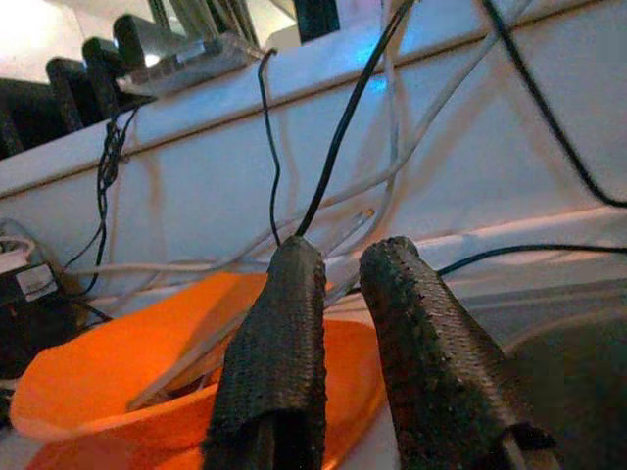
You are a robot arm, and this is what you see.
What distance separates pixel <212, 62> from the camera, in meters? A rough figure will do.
0.33 m.
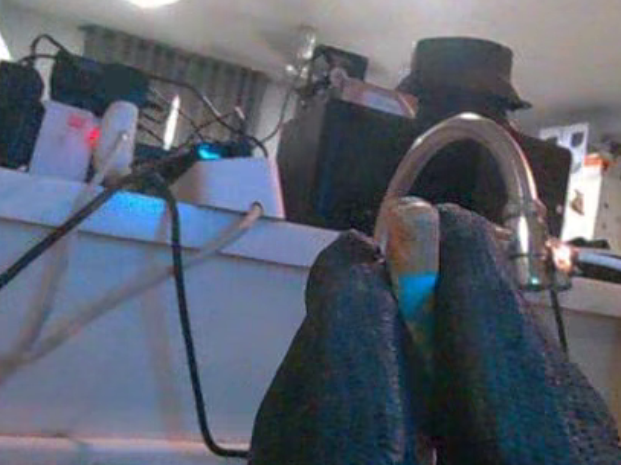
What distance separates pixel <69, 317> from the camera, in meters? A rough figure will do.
0.47 m.
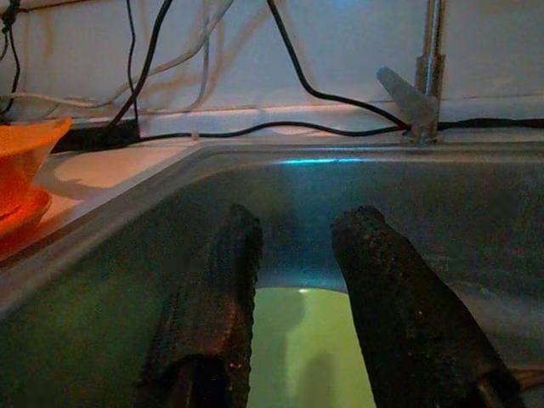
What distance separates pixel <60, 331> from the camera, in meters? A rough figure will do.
0.20 m.
